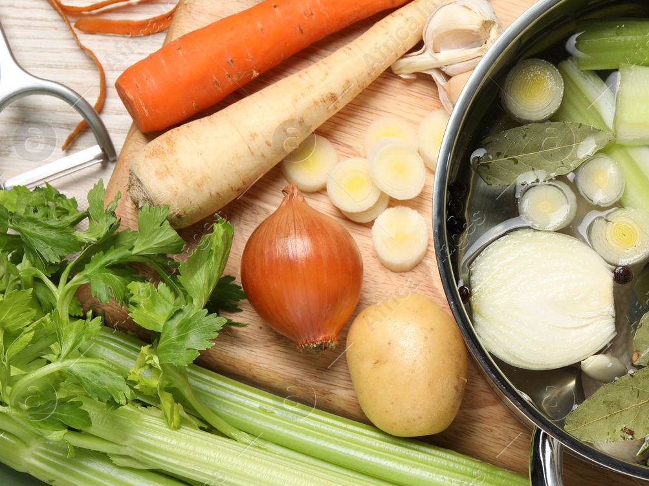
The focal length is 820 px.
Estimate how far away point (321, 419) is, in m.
0.456
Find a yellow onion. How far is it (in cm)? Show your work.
Position in the image: (303, 273)
Opposite edges: (284, 189), (319, 349)
Span in the image = √((319 - 284)² + (349 - 189)²) = 164 px
True span ≈ 8.7 cm
Depth = focal length × true span / span in the image = 820 × 8.7 / 164 = 43.5 cm
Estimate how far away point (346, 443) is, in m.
0.451
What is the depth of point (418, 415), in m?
0.424
